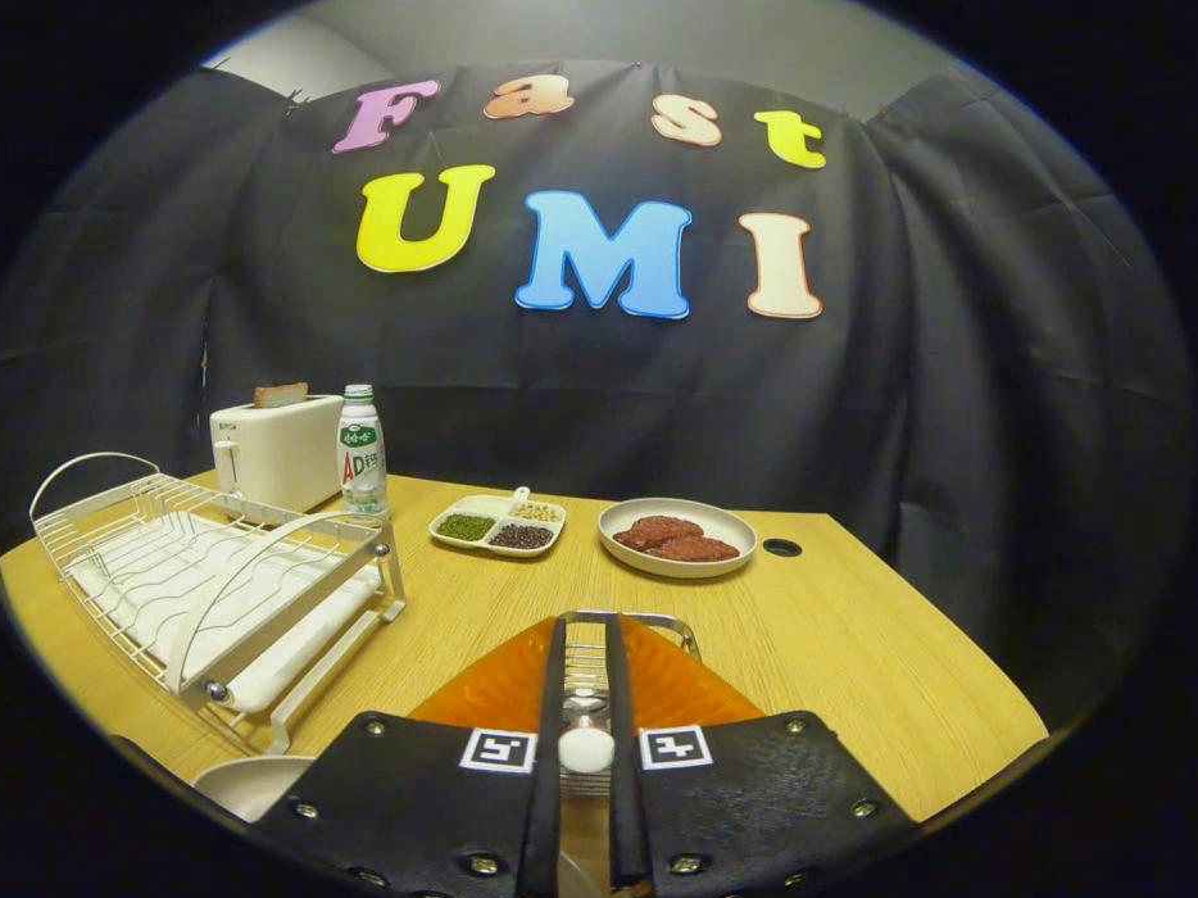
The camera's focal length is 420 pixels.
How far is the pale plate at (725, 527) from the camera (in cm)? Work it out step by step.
Real span ≈ 19.3 cm
Edge pixels: (598, 527), (754, 549)
Span in pixels = √((754 - 598)² + (549 - 527)²) = 158 px
Depth = focal length · real span / span in pixels = 420 · 19.3 / 158 = 51.3 cm
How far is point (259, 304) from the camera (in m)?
0.65
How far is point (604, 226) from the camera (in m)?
0.70
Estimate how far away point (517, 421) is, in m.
0.78
